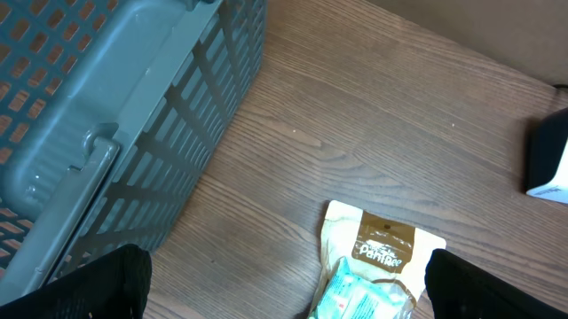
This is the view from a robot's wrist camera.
Query: For the grey plastic basket located at (129,71) to come early in a sideways sweep across the picture, which side should the sweep start on, left or right?
Result: Left.
Query: Looking at a transparency of this image from the side where it reads correctly, is the beige snack pouch to the left or right?
Result: Right.
Query: If someone wants to set a spoon beside the beige snack pouch on the same side as the gripper, which side, left or right, in the camera's view should they use?
Result: Left.
